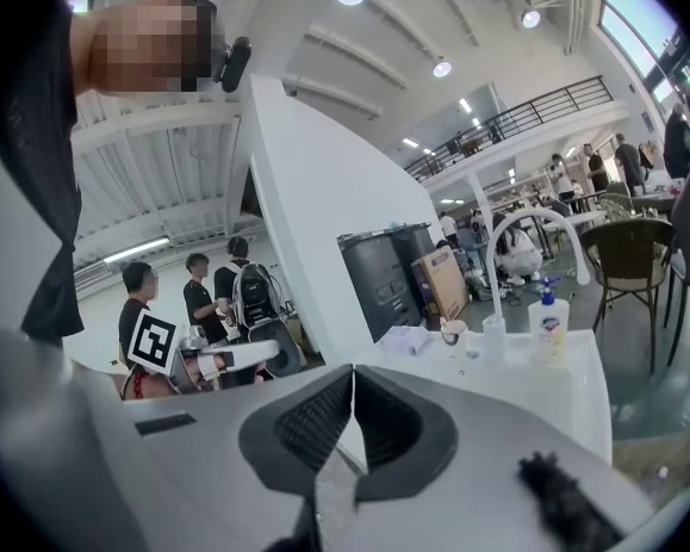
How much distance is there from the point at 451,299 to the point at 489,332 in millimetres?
1418

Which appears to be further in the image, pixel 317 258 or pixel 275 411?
pixel 317 258

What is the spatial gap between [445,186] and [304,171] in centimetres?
600.9

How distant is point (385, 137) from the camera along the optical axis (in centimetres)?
583.7

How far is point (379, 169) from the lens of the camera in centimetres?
269.0

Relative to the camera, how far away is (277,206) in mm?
840

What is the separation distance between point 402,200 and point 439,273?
1.844 m

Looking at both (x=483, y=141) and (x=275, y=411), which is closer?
(x=275, y=411)

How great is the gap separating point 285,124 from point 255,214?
94.93 inches

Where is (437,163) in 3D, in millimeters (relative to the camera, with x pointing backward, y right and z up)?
(-5269, 3250, 3988)

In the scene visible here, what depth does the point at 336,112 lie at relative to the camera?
4.631 metres

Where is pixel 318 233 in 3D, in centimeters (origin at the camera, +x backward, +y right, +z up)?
(-88.7, -13.3, 21.5)

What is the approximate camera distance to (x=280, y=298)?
4.619ft

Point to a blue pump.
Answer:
[549,324]

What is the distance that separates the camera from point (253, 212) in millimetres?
2924

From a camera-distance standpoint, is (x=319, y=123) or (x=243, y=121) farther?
(x=319, y=123)

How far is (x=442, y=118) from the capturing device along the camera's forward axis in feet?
15.229

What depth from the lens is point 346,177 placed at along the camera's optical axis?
2.114 m
